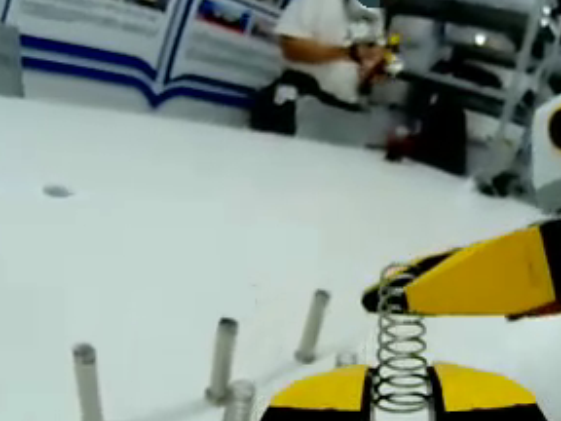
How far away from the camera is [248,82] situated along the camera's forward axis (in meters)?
2.647

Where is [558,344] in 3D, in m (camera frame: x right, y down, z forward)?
(0.302, 0.163, 0.374)

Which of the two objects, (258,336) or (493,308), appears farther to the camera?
(258,336)

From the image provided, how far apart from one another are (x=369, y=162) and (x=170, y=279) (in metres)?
1.107

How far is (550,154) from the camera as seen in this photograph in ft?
0.605

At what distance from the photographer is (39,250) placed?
1.090 ft

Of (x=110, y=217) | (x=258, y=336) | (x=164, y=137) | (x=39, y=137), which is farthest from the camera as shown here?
(x=164, y=137)

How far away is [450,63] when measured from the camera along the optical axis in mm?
2298

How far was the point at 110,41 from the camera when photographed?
1.961 m

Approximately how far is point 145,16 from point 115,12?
17.8 cm

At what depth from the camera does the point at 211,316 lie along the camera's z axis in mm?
327

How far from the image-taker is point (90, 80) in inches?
78.69

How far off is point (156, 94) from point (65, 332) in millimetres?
2242

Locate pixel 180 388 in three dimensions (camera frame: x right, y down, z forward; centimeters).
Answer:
(-6.9, 11.1, 24.0)

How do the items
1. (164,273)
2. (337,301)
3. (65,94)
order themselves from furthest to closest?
(65,94) → (337,301) → (164,273)

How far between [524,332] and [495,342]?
6.1cm

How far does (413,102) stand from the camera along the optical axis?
289.6cm

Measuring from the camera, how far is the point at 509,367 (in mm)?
322

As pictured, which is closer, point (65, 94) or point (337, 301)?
point (337, 301)

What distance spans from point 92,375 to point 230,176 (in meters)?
0.602

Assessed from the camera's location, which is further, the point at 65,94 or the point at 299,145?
the point at 65,94

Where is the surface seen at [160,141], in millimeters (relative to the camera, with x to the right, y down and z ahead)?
(-264, -141, 861)

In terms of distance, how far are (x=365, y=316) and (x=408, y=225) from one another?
396mm
